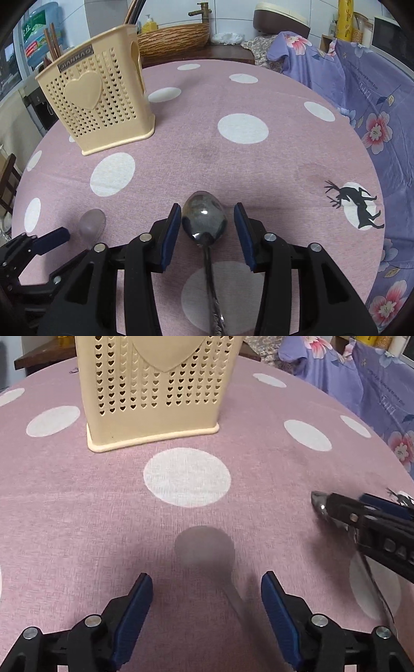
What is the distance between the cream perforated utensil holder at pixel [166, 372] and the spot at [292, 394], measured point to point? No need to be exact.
301 mm
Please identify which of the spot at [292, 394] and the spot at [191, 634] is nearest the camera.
the spot at [191, 634]
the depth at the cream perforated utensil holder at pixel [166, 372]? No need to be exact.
156 mm
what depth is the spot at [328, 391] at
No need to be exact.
558 mm
